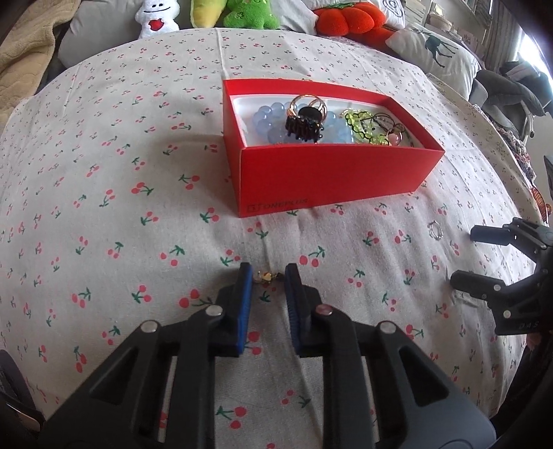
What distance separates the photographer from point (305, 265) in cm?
12.5

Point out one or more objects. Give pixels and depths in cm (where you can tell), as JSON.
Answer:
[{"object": "pale blue bead bracelet", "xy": [270, 115]}, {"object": "tiny gold trinket", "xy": [265, 276], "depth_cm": 11.7}, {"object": "black hair clip", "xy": [304, 125], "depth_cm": 11.3}, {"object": "cherry-print cloth", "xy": [103, 172], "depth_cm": 13.6}]

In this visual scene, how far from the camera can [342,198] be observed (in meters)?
0.15

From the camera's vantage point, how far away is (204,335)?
0.201 feet

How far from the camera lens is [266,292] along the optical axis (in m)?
0.11

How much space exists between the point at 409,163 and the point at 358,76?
1.047 ft

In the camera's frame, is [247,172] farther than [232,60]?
No

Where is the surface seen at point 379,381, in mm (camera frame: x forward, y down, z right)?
(45, 51, 35)

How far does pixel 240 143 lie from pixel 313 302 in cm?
7.9

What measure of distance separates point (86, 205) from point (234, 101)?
0.458ft

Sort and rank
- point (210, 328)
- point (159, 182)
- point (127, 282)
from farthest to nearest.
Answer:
point (159, 182) > point (127, 282) > point (210, 328)

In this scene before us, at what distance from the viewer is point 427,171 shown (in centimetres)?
15.0

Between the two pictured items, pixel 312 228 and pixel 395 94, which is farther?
pixel 395 94

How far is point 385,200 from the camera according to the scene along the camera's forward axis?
16.0 centimetres

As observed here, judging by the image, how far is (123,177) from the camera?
13.6 centimetres

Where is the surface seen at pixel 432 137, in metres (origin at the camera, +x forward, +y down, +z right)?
(0.141, -0.074, 0.152)

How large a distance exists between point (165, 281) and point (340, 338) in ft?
0.30

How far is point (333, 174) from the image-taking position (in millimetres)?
124
